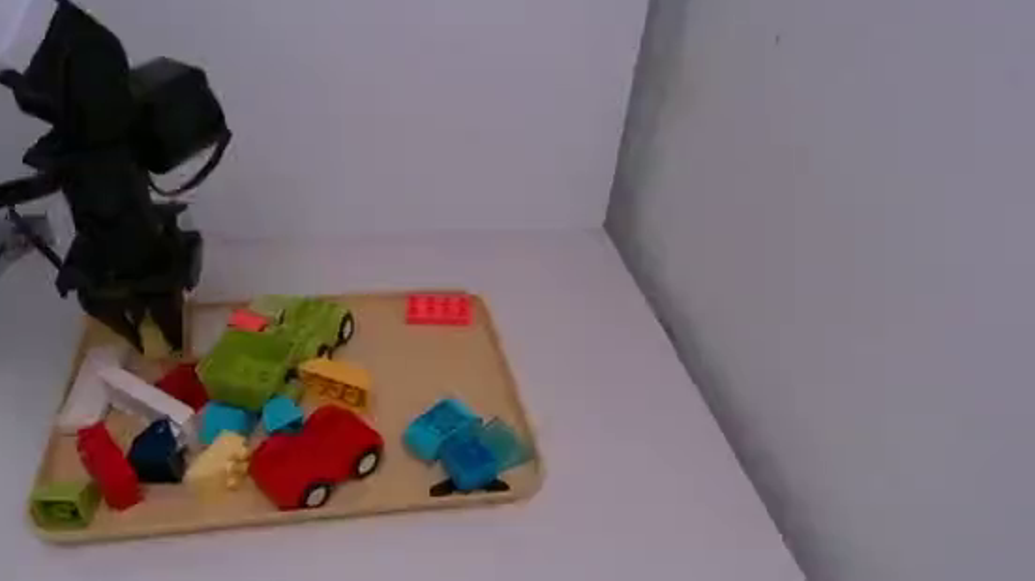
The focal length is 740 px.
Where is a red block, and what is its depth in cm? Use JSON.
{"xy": [107, 467], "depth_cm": 51.9}
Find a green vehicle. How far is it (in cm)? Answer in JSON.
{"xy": [244, 368], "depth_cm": 59.9}
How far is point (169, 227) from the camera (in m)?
0.59
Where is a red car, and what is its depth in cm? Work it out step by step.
Position in the image: (299, 467)
Edge pixels: (265, 491), (367, 424)
Size in pixels = sqrt((367 - 265)^2 + (491 - 424)^2) = 122 px
Real size ≈ 9.1 cm
Distance from the camera = focal length * real size / size in pixels = 740 * 9.1 / 122 = 55.2 cm
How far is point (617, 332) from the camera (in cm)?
72.9
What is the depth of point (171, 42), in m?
0.69
